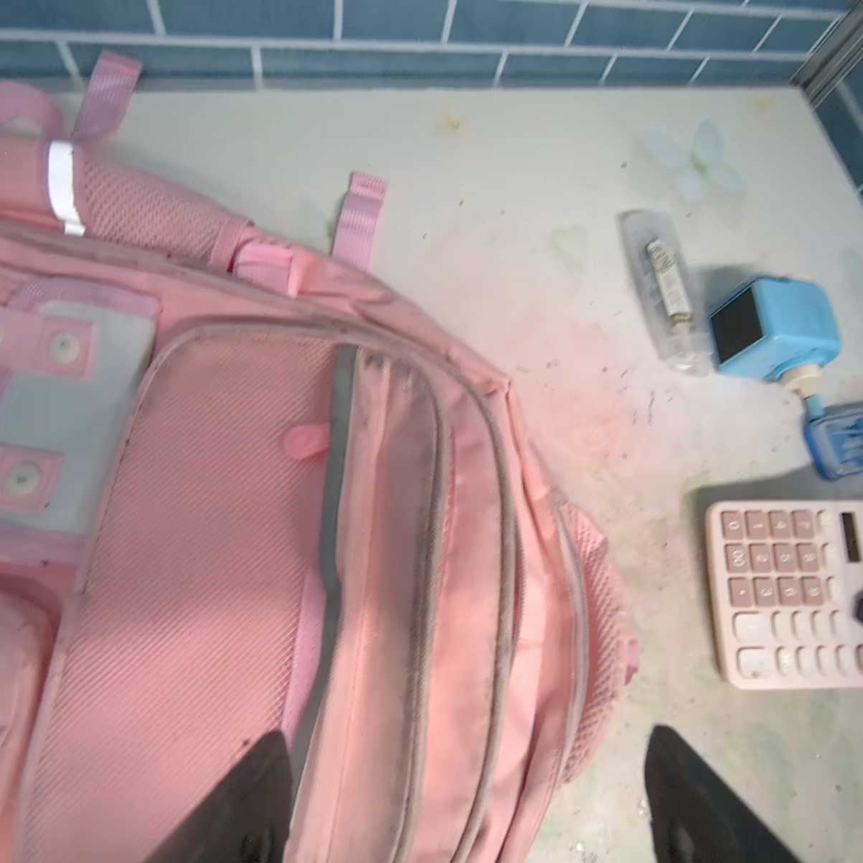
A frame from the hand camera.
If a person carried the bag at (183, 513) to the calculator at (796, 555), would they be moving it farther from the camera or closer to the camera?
farther
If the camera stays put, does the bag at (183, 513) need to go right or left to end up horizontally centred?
right
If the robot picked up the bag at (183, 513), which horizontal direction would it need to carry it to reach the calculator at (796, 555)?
right
